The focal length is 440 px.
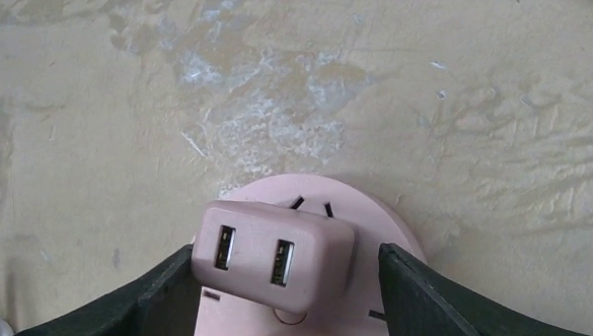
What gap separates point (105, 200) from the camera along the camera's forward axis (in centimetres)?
24.1

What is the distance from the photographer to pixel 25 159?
269mm

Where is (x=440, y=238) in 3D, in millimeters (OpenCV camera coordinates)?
(58, 28, 175)

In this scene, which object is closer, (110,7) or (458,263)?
(458,263)

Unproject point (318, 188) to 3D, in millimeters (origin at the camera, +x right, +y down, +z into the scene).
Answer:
(9, 8, 170)

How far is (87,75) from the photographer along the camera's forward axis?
0.860ft

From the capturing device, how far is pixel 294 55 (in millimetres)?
214

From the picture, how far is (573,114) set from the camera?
0.166 m

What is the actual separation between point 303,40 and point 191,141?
7.6cm

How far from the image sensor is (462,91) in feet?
0.598

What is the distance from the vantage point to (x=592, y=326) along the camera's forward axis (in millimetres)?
151

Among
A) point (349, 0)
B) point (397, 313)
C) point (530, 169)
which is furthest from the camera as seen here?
point (349, 0)

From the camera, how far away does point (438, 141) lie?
0.182 m

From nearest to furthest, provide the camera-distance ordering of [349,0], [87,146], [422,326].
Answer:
[422,326] < [349,0] < [87,146]

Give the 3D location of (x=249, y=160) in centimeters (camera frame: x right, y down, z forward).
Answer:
(-2.2, -0.3, 21.3)

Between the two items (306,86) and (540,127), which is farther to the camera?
(306,86)

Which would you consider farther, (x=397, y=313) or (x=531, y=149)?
(x=531, y=149)

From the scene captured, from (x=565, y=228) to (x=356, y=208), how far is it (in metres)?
0.077

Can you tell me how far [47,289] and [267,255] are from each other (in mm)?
188

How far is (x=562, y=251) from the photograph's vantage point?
159 millimetres

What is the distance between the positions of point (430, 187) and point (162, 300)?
11.8 centimetres

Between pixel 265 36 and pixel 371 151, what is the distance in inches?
3.21

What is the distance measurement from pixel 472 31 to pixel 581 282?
106 mm
